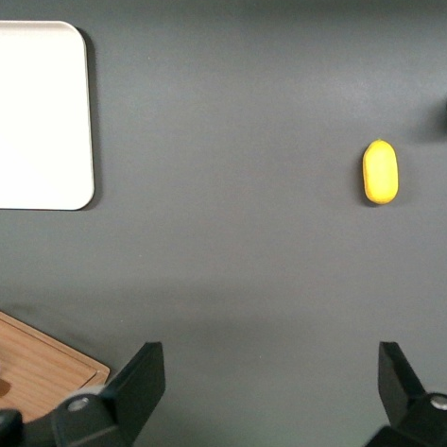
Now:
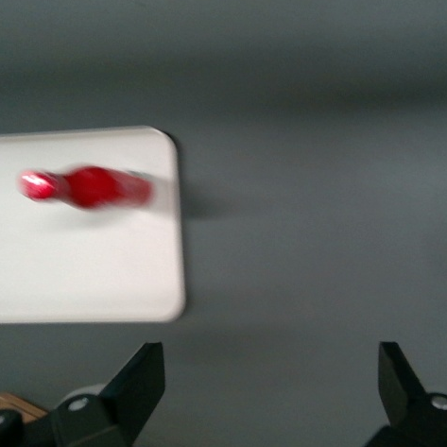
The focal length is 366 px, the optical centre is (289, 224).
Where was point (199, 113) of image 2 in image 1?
[111, 13]
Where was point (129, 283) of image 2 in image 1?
[45, 175]
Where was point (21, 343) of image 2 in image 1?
out of view
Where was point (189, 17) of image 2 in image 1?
out of view
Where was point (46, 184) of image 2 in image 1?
out of view
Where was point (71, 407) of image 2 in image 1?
on the gripper
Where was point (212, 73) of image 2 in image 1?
out of view
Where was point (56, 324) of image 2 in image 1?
out of view
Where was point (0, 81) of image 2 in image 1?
out of view
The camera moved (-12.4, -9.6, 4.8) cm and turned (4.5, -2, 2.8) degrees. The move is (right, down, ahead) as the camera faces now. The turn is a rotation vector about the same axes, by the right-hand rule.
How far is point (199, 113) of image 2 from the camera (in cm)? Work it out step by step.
Match in image 1: (111, 13)
Lens distortion: small
Corrected for the turn = (111, 13) rotated by (-4.5, 2, -2.8) degrees = (124, 61)
Shift in x = 124 - 199 = -75 px
Pixels from centre = 124 - 289 = -165 px
Depth = (focal length * move right - pixels from centre * move ahead) / shift = (366 * (-12.4) - (-165) * 4.8) / (-75) = (-4538.4 - (-792)) / (-75) = -3746.4 / (-75) = 50.0 cm
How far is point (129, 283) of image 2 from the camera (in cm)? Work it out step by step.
Match in image 1: (45, 175)
Lens distortion: small
Corrected for the turn = (45, 175) rotated by (-4.5, 2, -2.8) degrees = (63, 216)
Shift in y = 216 - 283 = -67 px
Pixels from centre = 216 - 224 = -8 px
Depth = (focal length * move down - pixels from centre * move ahead) / shift = (366 * (-9.6) - (-8) * 4.8) / (-67) = (-3513.6 - (-38.4)) / (-67) = -3475.2 / (-67) = 51.9 cm
